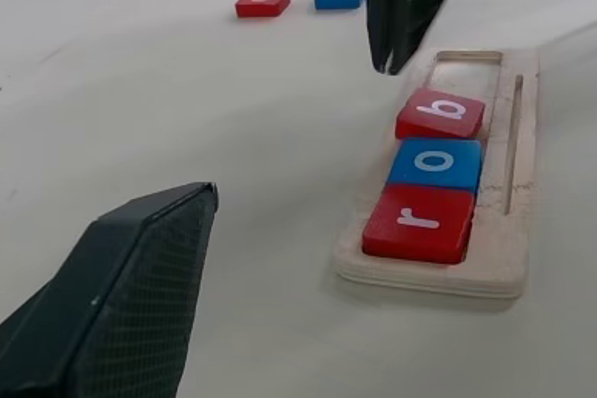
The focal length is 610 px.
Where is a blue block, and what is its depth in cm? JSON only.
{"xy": [448, 164], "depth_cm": 22.4}
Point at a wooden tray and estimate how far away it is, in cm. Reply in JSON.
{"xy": [502, 79], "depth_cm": 29.5}
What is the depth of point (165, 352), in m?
0.078
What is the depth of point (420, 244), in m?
0.189
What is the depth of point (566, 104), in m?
0.280
